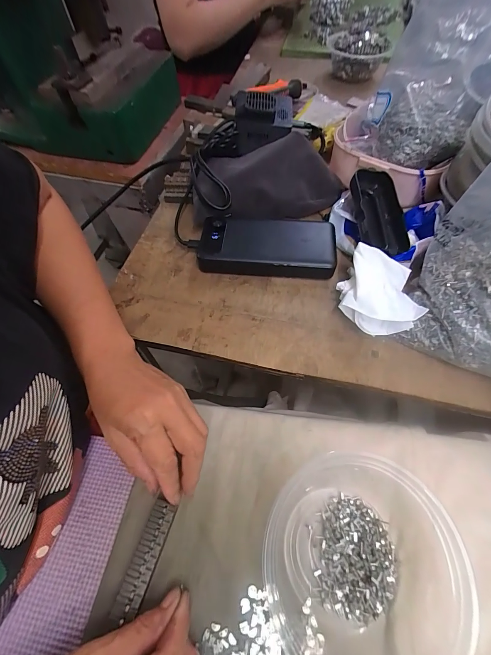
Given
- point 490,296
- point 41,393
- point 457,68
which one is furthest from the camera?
point 457,68

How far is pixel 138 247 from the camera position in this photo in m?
0.37

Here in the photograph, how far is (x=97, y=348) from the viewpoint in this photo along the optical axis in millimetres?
255

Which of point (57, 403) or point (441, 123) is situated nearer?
point (57, 403)

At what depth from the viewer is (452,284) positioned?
0.27m

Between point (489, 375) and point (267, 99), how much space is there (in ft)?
1.33

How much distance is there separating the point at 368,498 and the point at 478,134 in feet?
1.18

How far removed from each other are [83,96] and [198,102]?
0.19 meters

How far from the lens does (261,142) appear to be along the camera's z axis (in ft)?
1.27

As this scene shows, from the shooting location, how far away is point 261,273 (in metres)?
0.34

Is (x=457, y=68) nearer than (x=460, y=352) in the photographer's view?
No

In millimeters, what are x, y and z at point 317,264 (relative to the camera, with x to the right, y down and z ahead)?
(79, -69, 321)

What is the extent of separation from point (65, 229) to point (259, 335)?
0.22 meters

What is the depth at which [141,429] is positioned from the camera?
8.37 inches

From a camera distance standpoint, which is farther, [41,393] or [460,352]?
[460,352]

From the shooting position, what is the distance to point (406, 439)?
0.28 m

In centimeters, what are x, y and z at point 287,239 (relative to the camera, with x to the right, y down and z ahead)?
(4.8, -9.9, 33.2)

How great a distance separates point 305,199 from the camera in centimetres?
37.5

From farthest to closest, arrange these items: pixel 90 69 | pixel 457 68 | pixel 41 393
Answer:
pixel 90 69 → pixel 457 68 → pixel 41 393

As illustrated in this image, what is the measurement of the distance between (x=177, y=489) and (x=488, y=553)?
0.850 ft

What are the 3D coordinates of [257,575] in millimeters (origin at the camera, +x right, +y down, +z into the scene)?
(9, 191, 226)

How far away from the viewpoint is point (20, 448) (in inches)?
7.38

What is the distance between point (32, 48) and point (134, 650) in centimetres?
71.3
